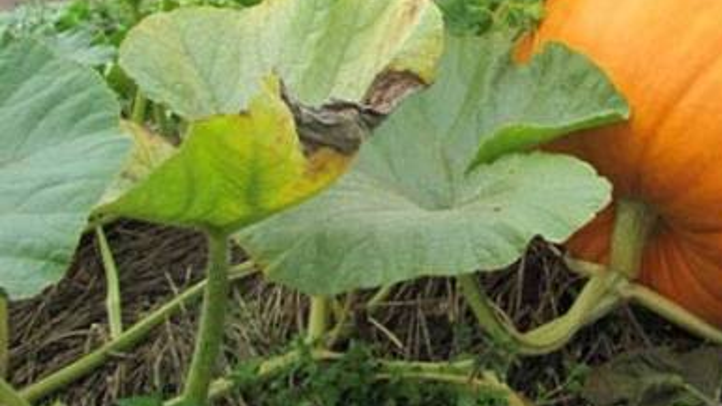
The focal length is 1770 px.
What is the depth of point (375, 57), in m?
1.663
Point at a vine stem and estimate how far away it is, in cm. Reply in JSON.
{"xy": [202, 348], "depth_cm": 164.0}
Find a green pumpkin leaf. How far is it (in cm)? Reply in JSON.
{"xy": [451, 176], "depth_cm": 173.2}
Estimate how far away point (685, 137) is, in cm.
191.0
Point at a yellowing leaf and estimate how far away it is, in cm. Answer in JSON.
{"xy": [232, 171], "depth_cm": 142.6}
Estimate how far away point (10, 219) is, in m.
1.373
